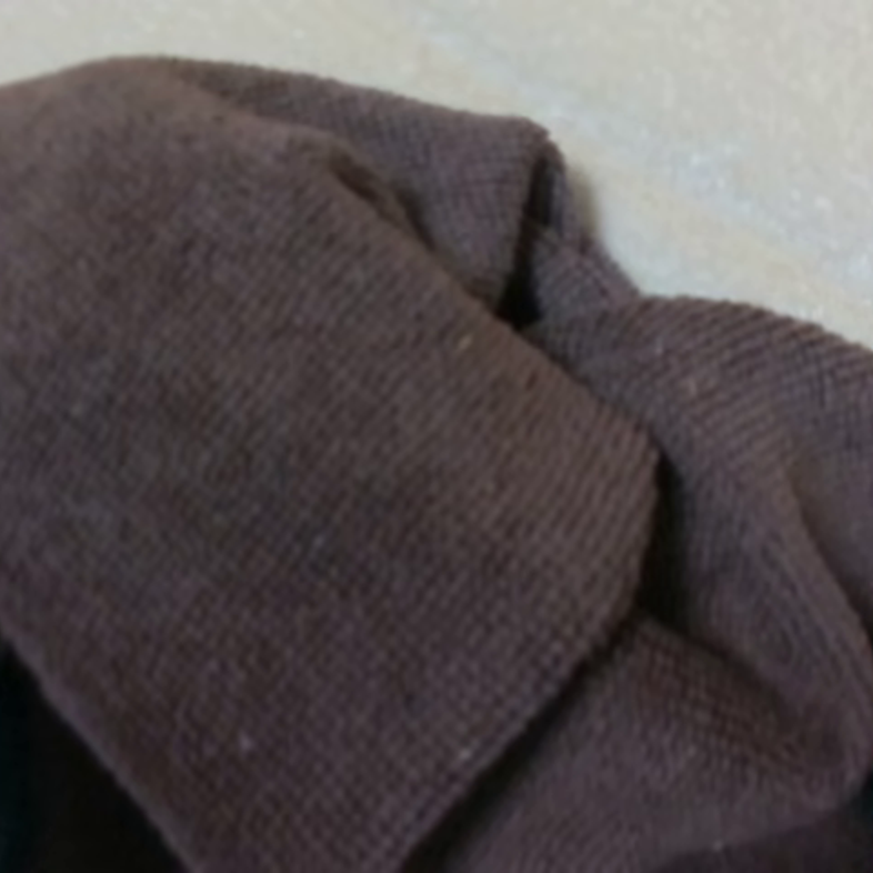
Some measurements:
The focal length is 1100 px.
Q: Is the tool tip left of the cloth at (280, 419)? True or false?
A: false
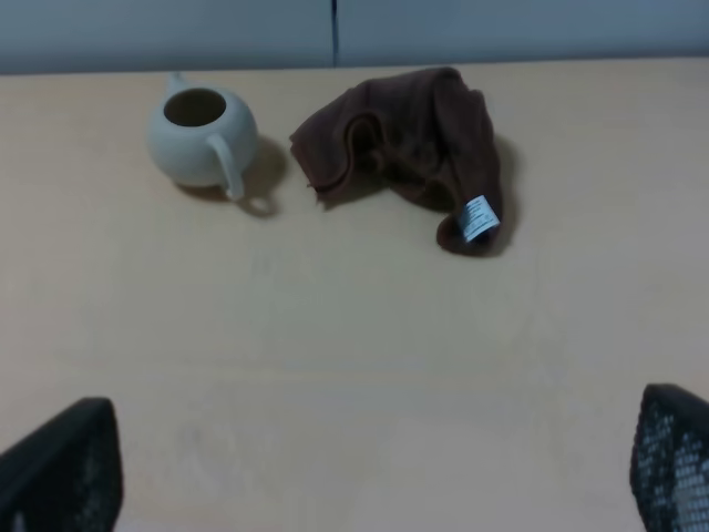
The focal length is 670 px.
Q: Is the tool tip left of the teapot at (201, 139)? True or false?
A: false
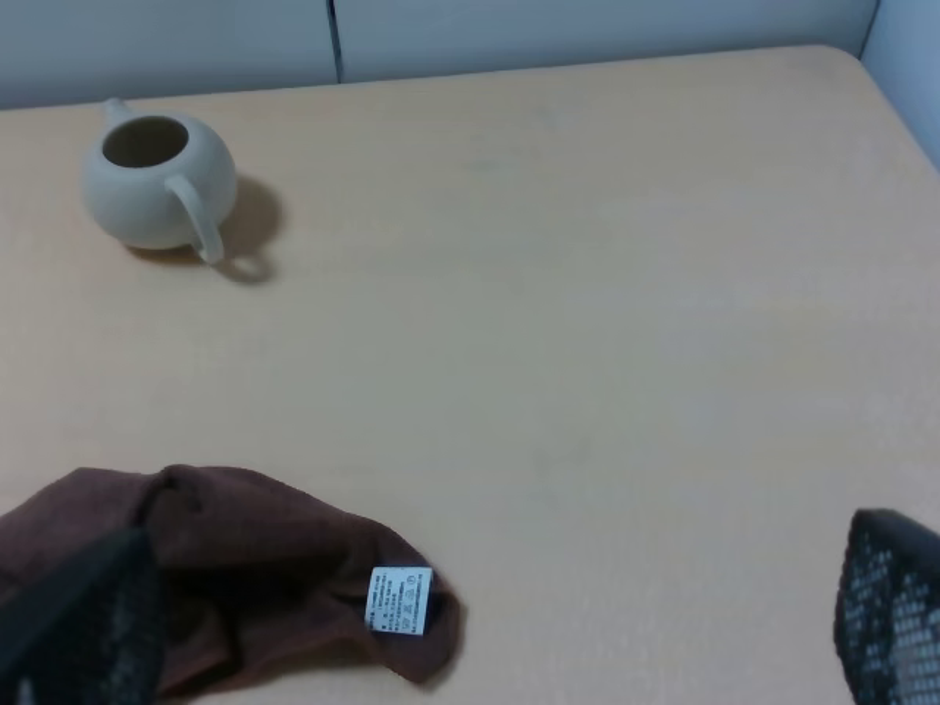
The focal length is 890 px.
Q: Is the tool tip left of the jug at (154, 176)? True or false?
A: false
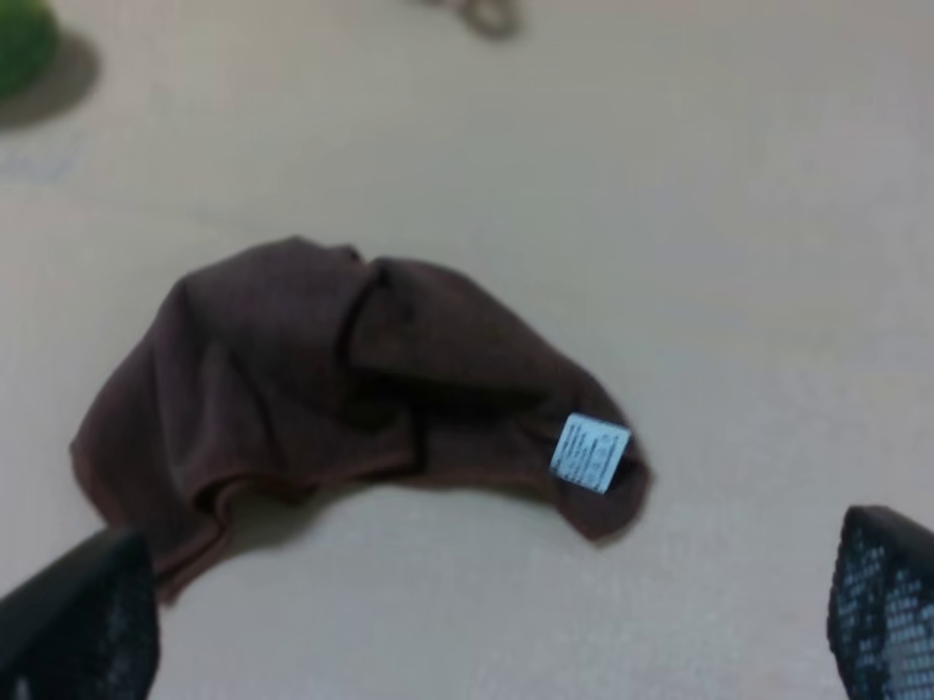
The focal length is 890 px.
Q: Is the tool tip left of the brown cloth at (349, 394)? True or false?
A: false
